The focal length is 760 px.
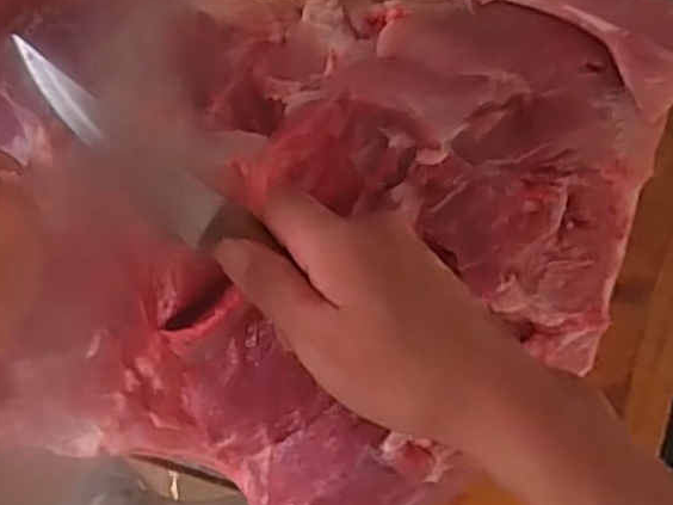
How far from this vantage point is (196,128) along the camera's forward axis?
1.332 ft

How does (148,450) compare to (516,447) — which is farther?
(148,450)

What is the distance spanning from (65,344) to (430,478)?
8.26 inches

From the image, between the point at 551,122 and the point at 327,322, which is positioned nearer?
the point at 327,322

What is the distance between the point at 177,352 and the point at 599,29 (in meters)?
0.305

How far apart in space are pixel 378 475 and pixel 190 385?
11.2 centimetres

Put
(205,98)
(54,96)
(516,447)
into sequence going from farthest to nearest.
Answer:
(205,98)
(54,96)
(516,447)

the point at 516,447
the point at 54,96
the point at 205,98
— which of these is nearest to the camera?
the point at 516,447

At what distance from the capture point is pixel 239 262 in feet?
1.149

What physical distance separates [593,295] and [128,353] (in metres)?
0.280

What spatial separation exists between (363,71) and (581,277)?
179 millimetres

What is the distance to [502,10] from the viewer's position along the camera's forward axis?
467 millimetres

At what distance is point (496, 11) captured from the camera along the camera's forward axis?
46.6 centimetres

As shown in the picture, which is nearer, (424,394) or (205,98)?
(424,394)

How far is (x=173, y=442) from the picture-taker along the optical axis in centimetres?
44.8

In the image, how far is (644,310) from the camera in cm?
53.3

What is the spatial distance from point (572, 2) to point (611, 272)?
168mm

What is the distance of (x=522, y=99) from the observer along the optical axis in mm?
445

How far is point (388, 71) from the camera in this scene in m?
0.429

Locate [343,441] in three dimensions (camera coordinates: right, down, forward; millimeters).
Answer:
(1, 99, 420)

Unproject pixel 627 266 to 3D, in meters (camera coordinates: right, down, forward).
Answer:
(0.184, 0.007, 0.528)

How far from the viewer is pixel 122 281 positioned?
1.331ft

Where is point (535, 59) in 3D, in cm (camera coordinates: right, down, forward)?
(11.4, -11.4, 46.0)
